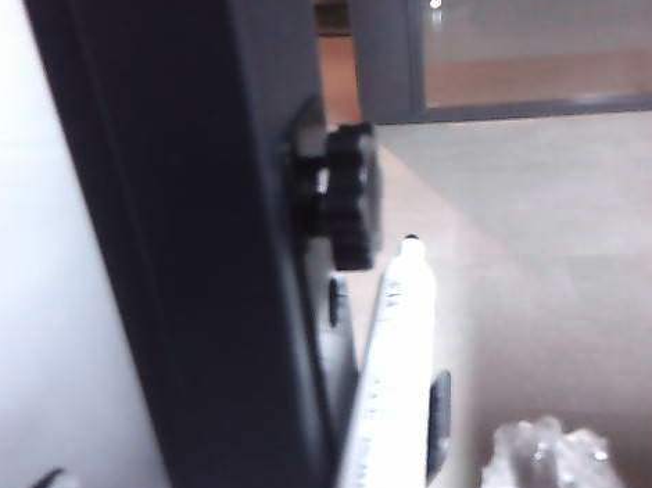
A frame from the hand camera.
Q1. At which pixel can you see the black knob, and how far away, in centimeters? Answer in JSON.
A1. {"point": [339, 193], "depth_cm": 9}

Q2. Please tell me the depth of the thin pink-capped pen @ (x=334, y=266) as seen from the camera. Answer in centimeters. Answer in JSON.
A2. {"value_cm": null}

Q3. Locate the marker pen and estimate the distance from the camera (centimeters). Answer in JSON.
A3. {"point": [389, 398], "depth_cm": 12}

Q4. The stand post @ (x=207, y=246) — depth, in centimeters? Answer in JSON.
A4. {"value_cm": 9}

